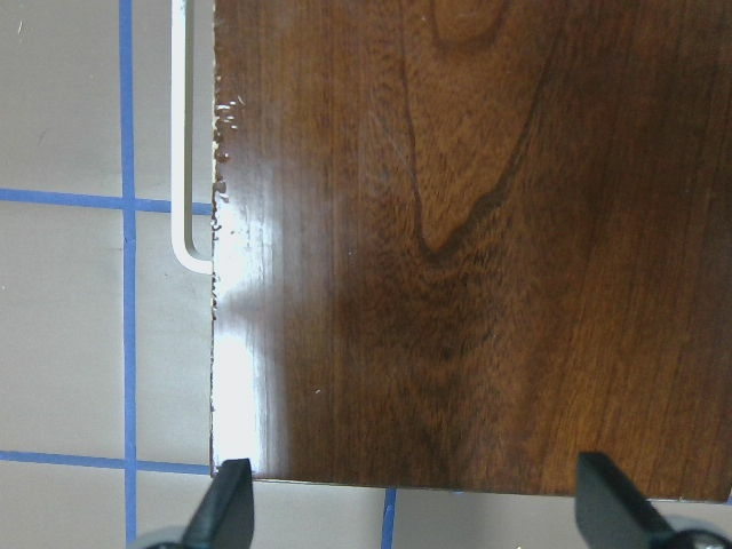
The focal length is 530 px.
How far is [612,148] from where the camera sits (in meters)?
0.230

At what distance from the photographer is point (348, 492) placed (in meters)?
0.491

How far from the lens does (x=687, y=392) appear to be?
25.2 centimetres

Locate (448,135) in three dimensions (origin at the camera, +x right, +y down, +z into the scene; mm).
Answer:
(34, -61, 229)

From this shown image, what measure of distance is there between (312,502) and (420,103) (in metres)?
0.396

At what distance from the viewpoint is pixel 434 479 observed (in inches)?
10.22

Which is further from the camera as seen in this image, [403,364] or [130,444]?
[130,444]

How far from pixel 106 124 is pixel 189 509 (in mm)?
352

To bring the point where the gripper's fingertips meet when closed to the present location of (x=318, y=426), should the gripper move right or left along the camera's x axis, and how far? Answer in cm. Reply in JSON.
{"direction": "left", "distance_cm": 3.7}

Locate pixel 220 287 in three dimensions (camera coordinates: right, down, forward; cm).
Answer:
(-6.8, 0.5, 24.1)

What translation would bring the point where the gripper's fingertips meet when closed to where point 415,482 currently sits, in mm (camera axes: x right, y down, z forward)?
(10, 43, 100)

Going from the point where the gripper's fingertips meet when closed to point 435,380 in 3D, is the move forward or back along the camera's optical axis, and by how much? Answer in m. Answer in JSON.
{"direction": "forward", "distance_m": 0.090}

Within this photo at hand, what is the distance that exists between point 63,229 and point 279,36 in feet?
1.054

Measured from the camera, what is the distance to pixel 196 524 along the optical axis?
0.112m

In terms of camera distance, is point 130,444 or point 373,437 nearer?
point 373,437

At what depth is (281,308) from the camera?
0.243 meters

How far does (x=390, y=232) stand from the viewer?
9.32 inches

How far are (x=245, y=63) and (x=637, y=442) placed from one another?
25.1 centimetres

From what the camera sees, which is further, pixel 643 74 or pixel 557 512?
pixel 557 512

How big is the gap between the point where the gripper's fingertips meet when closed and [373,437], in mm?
98

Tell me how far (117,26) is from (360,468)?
1.260ft

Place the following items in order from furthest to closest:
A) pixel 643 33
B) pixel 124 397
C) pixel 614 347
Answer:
pixel 124 397 → pixel 614 347 → pixel 643 33

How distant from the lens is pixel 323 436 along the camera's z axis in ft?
0.836

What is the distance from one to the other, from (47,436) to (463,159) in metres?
0.461

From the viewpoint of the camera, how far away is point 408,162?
23.1 centimetres

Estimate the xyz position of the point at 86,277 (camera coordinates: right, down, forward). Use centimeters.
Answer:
(-24.2, 0.1, 45.4)

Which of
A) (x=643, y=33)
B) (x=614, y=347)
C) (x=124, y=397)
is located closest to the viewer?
(x=643, y=33)
